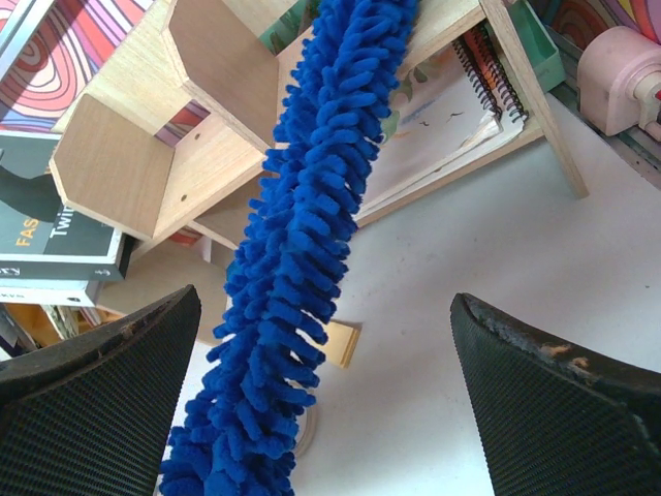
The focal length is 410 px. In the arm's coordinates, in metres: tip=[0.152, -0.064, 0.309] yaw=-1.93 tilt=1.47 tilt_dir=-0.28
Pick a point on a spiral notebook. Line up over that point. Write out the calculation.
Spiral notebook: at (458, 109)
Where the gripper would land: (551, 423)
Error right in the image ~ 0.021 m (as if seen from straight overhead; perspective puts the point's pixel left of the landing spot)
Error up in the image ~ 0.250 m
Image right, in the arm's axes = (cos(yaw), sin(yaw)) = (cos(-1.93), sin(-1.93)) = (-0.352, -0.936)
Image up, in the arm's axes = (-sin(yaw), cos(yaw)) = (0.936, -0.352)
Move = error right * image right + error up * image up = 0.021 * (-0.352, -0.936) + 0.250 * (0.936, -0.352) = (0.227, -0.108) m
Target = tip + move = (0.152, -0.064) + (0.227, -0.108) = (0.379, -0.172) m
Length of the move = sqrt(0.227**2 + (-0.108)**2) = 0.251 m
Lined up to begin with (within 0.02 m)? 0.251 >= 0.02, so no
